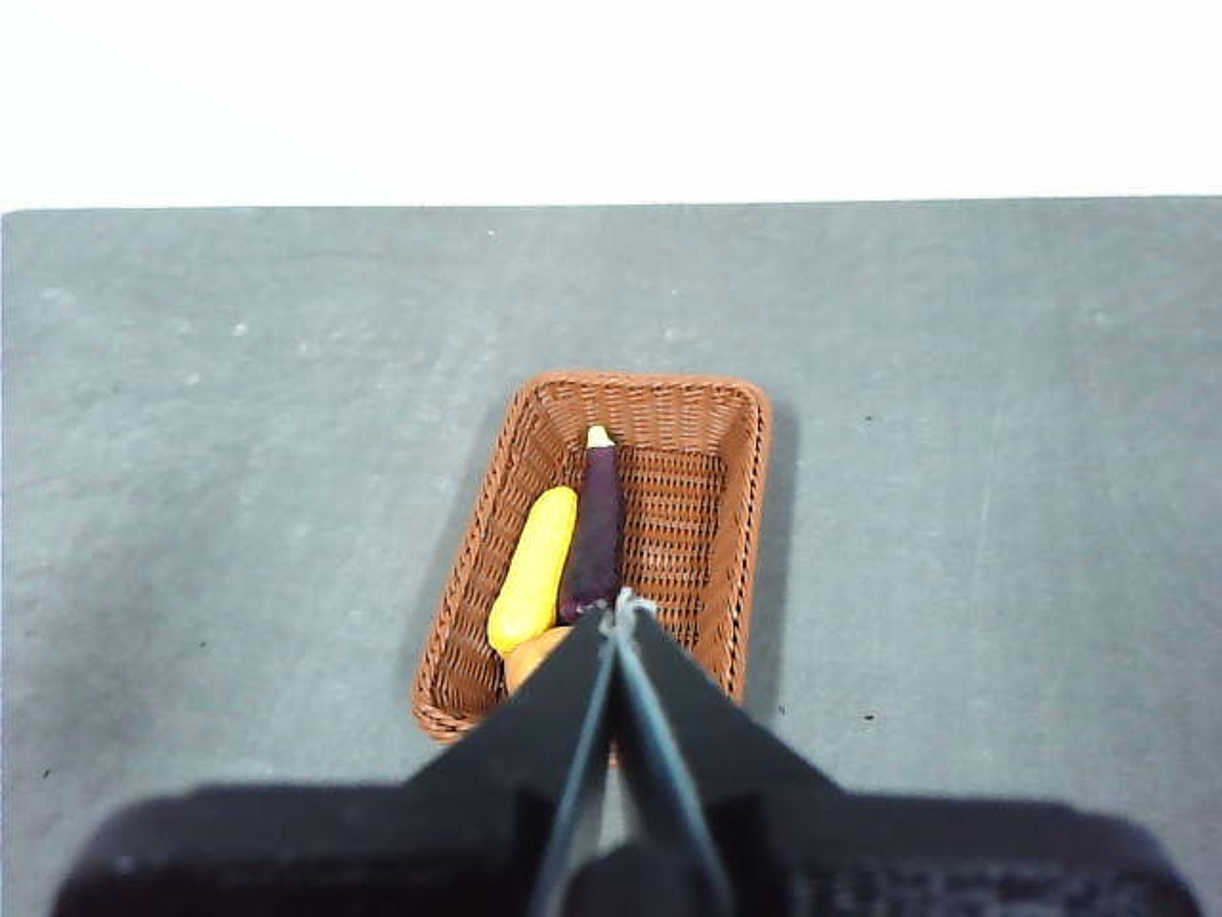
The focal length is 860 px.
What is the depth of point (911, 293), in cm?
74.6
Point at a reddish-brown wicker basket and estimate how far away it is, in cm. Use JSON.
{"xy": [736, 469], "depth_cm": 60.9}
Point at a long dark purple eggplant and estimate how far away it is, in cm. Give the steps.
Position in the image: (594, 526)
Edge pixels: (577, 524), (622, 531)
Span in the image = √((622 − 577)² + (531 − 524)²) = 46 px
Physical span ≈ 3.1 cm
Depth = focal length × physical span / span in the image = 860 × 3.1 / 46 = 58.0 cm
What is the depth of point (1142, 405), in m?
0.646
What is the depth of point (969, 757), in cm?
51.0
